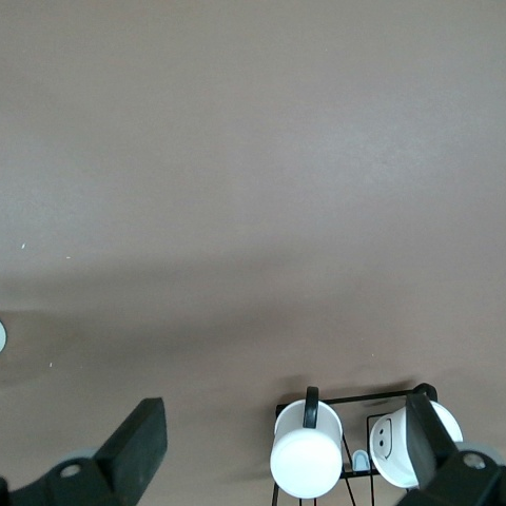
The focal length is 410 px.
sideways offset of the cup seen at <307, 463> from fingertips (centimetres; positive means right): 0.6
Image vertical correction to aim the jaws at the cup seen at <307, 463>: down
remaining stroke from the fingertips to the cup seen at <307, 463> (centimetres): 29.7
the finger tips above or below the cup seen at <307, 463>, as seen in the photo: above
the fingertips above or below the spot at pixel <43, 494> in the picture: above
